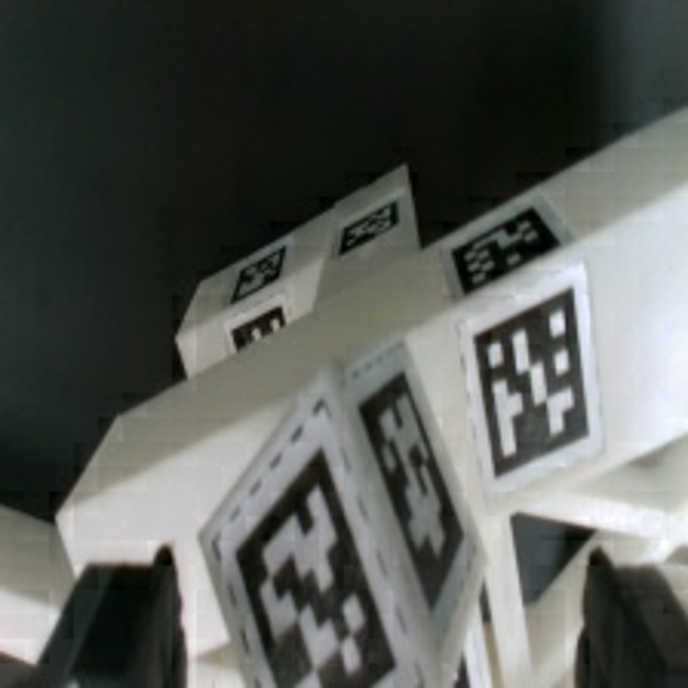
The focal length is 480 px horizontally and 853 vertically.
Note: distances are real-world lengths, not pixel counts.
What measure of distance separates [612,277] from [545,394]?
0.66 inches

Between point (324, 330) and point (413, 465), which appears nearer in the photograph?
point (413, 465)

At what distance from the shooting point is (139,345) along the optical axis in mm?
213

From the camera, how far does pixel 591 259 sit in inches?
3.49

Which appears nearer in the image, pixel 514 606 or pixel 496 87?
pixel 514 606

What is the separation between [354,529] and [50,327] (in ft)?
0.649

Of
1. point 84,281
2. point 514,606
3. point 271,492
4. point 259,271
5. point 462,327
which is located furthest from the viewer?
point 84,281

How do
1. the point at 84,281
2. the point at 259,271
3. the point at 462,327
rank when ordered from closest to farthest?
the point at 462,327 → the point at 259,271 → the point at 84,281

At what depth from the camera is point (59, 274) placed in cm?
20.8

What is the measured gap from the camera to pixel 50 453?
22.6 cm

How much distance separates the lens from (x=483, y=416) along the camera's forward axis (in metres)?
0.096

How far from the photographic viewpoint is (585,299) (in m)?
0.090

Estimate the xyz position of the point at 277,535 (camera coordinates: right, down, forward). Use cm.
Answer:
(-1.0, 1.6, 7.1)

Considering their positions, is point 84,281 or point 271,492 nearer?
point 271,492

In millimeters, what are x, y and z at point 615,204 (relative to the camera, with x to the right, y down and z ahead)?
(50, -14, 91)

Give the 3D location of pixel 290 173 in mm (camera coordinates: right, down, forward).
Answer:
(-24, -37, 195)

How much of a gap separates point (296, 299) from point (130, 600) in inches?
3.73

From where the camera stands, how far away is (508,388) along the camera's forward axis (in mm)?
94

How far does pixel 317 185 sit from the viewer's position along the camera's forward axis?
0.195m

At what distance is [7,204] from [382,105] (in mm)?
157

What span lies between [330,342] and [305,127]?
9.8 cm

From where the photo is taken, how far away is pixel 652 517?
10.7 cm

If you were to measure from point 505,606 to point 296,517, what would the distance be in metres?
0.066
